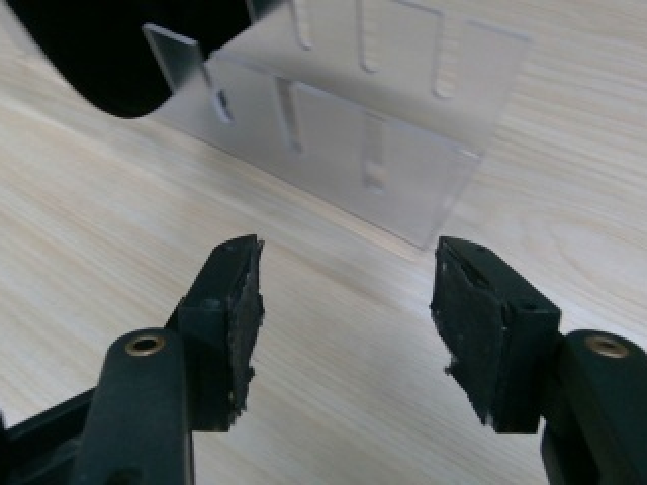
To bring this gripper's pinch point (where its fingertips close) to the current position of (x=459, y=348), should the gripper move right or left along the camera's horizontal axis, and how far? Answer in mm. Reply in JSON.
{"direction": "right", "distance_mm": 23}

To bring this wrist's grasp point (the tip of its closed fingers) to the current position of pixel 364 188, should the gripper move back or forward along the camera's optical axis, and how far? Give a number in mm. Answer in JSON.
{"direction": "forward", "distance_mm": 72}

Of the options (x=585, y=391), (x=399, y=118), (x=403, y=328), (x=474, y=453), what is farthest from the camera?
(x=399, y=118)

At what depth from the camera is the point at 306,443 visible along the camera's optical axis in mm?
160

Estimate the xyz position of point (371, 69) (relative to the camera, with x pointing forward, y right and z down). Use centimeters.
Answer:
(21.8, 2.3, -8.6)

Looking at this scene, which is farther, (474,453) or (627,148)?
(627,148)

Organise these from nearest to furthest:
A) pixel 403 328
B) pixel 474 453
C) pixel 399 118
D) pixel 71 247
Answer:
pixel 474 453
pixel 403 328
pixel 71 247
pixel 399 118

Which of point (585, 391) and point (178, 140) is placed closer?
point (585, 391)

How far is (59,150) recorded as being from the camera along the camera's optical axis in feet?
0.79

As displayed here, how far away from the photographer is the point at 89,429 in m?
0.05

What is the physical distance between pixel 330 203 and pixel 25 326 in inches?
5.79

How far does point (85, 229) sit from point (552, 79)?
26.5 centimetres

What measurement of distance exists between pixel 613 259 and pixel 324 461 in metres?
0.15

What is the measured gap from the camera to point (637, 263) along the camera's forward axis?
19.3 cm

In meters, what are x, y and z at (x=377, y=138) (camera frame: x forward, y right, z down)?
(0.156, 0.019, -0.037)

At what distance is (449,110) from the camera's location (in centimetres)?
21.1

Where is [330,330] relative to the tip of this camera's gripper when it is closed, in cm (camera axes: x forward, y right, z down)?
(6.9, -0.2, 3.0)

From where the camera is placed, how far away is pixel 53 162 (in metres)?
0.23

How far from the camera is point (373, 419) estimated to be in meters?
0.16

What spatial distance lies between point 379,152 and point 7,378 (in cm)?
17.6

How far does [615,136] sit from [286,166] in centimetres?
17.0

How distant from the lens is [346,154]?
17.3 centimetres

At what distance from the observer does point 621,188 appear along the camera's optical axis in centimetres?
21.3

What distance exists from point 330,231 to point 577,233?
11.1 cm

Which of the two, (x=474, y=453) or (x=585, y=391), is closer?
(x=585, y=391)

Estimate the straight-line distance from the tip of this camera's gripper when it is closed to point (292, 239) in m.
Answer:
0.09

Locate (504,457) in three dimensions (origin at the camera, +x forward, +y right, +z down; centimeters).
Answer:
(15.7, 6.4, 7.6)
